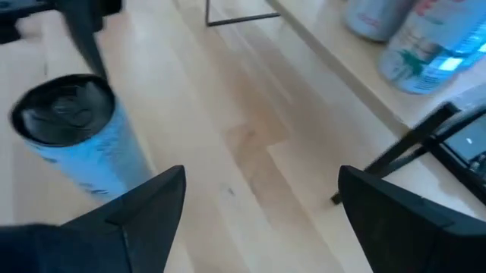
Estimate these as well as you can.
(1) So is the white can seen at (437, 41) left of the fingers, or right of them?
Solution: Right
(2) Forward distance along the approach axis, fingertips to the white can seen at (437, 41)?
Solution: Roughly 9.9 centimetres
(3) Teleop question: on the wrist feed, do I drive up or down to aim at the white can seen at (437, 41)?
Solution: Up
